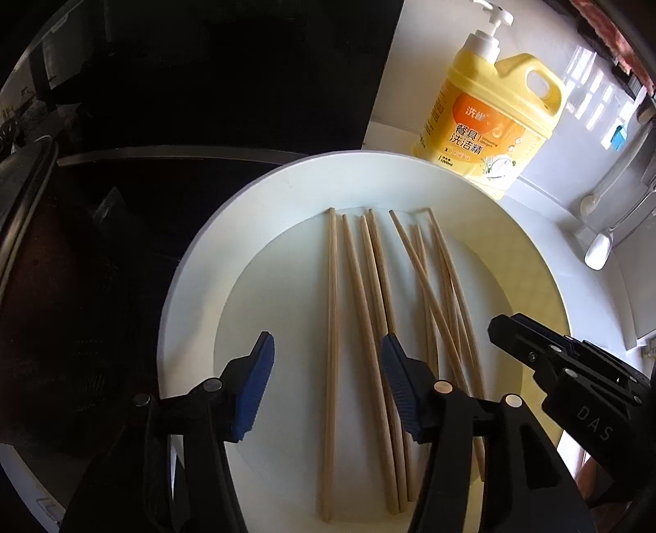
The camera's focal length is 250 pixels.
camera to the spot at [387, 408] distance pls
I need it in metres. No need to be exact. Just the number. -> 0.15
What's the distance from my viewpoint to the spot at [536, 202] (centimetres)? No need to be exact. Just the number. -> 32
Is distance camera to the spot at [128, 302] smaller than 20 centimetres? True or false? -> true
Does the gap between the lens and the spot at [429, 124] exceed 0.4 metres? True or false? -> false
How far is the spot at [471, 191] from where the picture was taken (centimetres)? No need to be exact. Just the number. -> 19
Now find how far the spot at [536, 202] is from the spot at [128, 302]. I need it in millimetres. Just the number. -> 562
